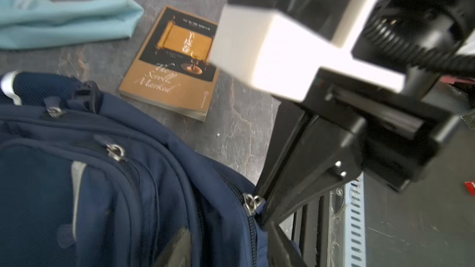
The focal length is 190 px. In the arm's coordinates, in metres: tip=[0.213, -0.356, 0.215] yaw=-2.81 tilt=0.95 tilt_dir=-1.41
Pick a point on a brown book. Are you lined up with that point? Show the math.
Brown book: at (171, 78)
Going straight down, the gripper lands at: (193, 229)
Error right in the image ≈ -0.056 m
Error up in the image ≈ 0.220 m
Image right, in the arm's axes = (cos(yaw), sin(yaw)) = (cos(-2.81), sin(-2.81)) = (-0.946, -0.326)
Image up, in the arm's axes = (-sin(yaw), cos(yaw)) = (0.326, -0.946)
Move = error right × image right + error up × image up = -0.056 × (-0.946, -0.326) + 0.220 × (0.326, -0.946) = (0.125, -0.190) m
Target = tip + move = (0.213, -0.356) + (0.125, -0.190) = (0.338, -0.546) m
Distance to move = √(0.125² + (-0.190)²) = 0.227 m
Lined up (within 0.02 m)? 0.227 ≥ 0.02, so no
